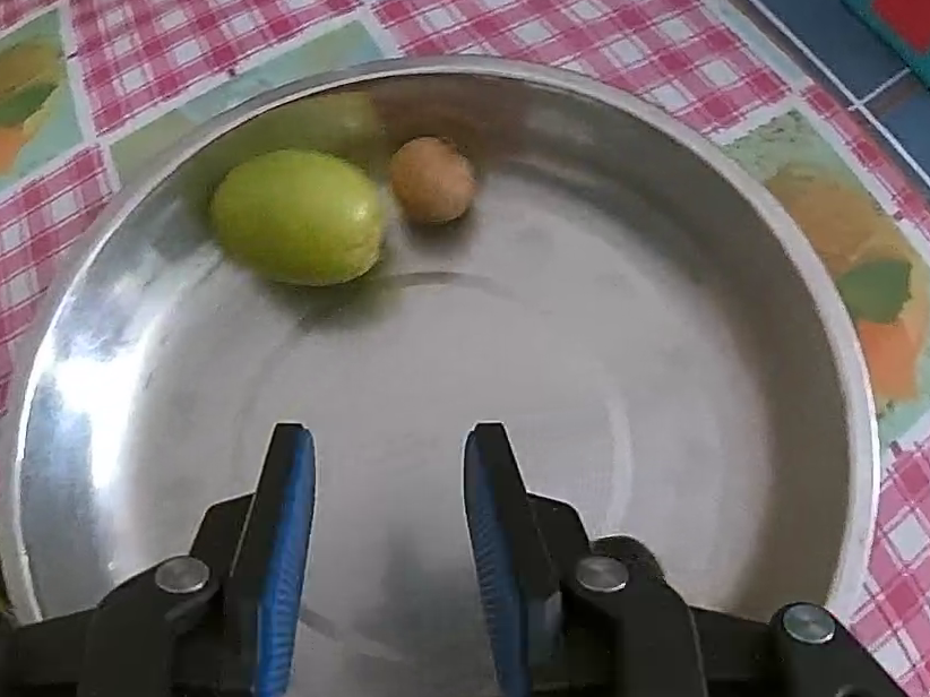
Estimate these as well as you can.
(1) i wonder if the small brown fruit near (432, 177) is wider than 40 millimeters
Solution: no
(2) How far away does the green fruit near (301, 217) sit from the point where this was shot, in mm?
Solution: 191 millimeters
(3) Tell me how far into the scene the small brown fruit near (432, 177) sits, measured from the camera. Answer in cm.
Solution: 20.4 centimeters
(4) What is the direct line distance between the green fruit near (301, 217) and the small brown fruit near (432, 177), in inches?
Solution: 1.6 inches
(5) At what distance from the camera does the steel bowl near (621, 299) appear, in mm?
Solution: 195 millimeters
